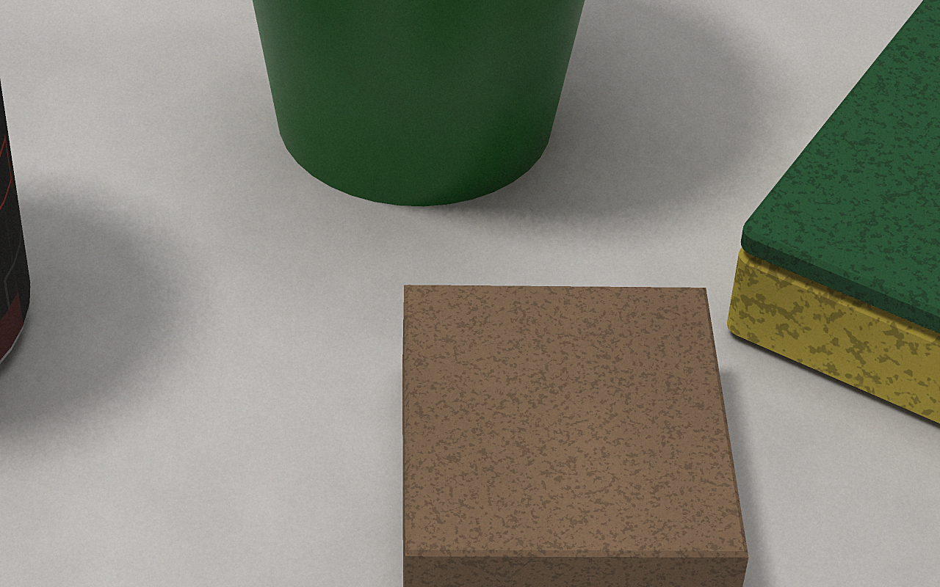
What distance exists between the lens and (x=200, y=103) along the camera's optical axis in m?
0.49

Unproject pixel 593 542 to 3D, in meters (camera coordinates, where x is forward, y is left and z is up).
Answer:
(0.365, -0.022, -0.044)

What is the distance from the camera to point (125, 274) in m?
0.45

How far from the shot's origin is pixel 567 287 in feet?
1.35

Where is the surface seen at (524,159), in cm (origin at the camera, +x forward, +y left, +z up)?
(47.0, -1.2, 3.0)

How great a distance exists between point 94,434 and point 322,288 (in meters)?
0.06

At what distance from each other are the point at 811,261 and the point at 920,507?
5.3 centimetres

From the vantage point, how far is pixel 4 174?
1.318 feet

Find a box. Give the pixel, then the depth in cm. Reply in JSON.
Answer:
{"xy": [565, 439], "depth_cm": 38.2}

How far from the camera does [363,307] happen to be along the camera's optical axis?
1.448 ft

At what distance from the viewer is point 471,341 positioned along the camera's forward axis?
400mm

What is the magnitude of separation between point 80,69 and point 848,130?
183 millimetres

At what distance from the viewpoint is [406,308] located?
407 millimetres

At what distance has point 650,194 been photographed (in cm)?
47.1

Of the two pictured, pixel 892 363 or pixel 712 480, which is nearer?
pixel 712 480

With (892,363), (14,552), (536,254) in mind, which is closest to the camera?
(14,552)

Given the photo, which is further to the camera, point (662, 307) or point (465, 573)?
point (662, 307)

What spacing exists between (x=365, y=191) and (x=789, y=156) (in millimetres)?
100
